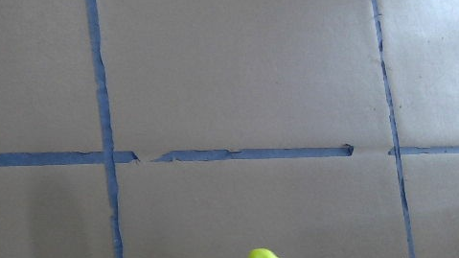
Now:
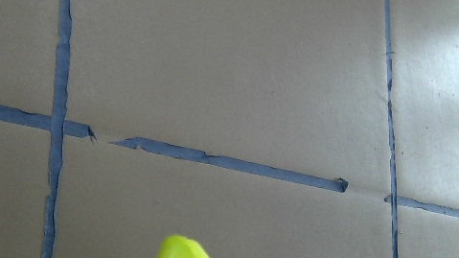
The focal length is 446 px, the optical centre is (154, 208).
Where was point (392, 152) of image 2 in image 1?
[390, 108]
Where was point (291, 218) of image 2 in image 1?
[308, 189]
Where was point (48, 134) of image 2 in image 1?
[103, 166]
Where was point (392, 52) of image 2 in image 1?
[379, 14]
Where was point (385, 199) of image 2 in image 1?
[389, 153]
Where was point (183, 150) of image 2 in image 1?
[209, 152]
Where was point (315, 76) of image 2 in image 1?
[312, 56]
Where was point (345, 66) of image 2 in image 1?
[338, 40]
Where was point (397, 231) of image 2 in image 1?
[403, 179]
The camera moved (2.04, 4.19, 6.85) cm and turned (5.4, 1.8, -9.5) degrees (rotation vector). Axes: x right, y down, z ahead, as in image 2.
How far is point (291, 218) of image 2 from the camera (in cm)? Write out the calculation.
In image 1: (308, 189)
Lens distortion: small
Without the rotation = (308, 189) rotated by (-5.4, -1.8, 9.5) degrees = (291, 255)
Disparity in y = 255 − 218 = 37 px
Pixels from centre = 255 − 208 = 47 px
Depth = (focal length × move down − pixels from centre × move ahead) ÷ disparity = (446 × 4.19 − 47 × 6.85) ÷ 37 = (1868.74 − 321.95) ÷ 37 = 1546.79 ÷ 37 = 41.8 cm
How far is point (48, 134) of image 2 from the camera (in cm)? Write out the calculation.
In image 1: (103, 166)
Lens distortion: small
Without the rotation = (103, 166) rotated by (-5.4, -1.8, 9.5) degrees = (93, 199)
Disparity in y = 199 − 134 = 65 px
Pixels from centre = 199 − 208 = -9 px
Depth = (focal length × move down − pixels from centre × move ahead) ÷ disparity = (446 × 4.19 − (-9) × 6.85) ÷ 65 = (1868.74 − (-61.65)) ÷ 65 = 1930.39 ÷ 65 = 29.7 cm
